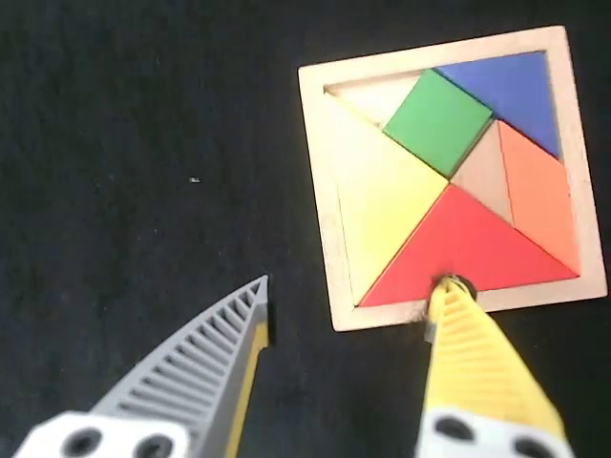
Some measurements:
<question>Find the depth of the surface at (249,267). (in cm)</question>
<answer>Around 19.8 centimetres.</answer>
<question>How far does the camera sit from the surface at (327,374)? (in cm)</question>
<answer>Around 19.5 centimetres.</answer>
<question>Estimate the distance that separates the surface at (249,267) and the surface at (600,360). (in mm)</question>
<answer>Around 159 millimetres.</answer>
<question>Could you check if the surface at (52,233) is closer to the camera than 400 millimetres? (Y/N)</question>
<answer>Y.</answer>
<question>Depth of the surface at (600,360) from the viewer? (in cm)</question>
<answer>Around 18.8 centimetres.</answer>
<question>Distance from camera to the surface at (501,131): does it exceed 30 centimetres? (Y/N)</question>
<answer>N.</answer>
